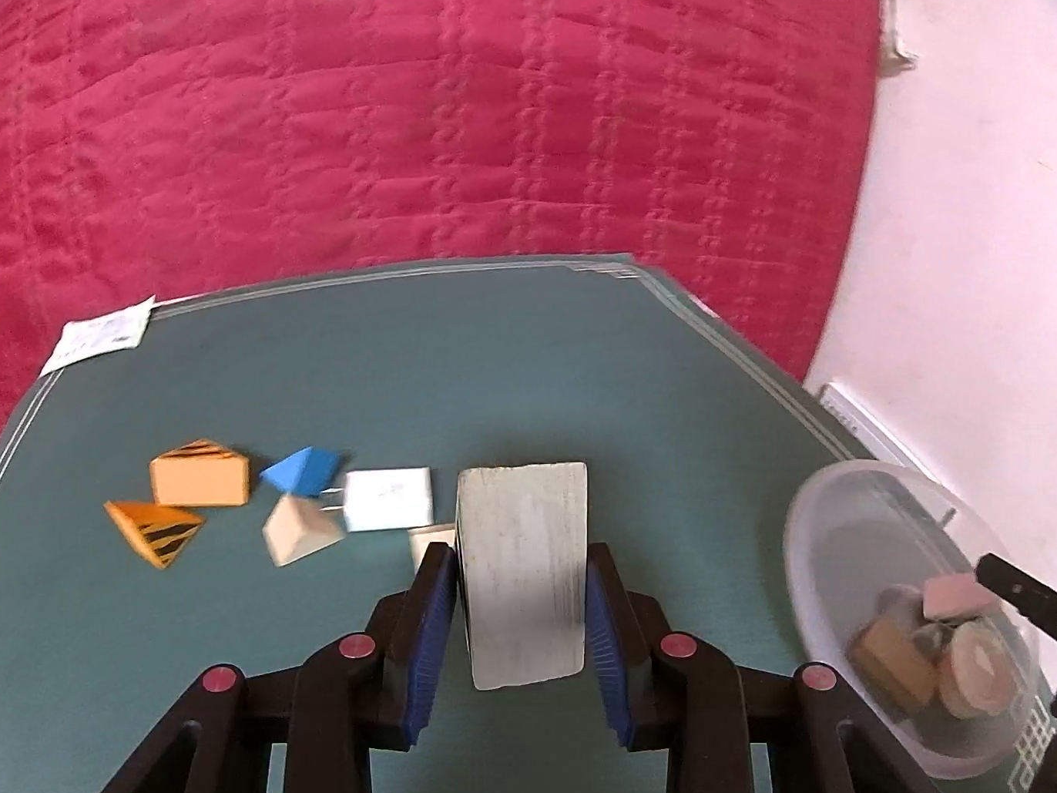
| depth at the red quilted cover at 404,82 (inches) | 16.7 |
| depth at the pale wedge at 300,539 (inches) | 8.6 |
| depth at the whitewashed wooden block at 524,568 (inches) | 4.3 |
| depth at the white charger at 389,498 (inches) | 9.3 |
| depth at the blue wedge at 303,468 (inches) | 9.2 |
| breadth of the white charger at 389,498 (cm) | 3.3 |
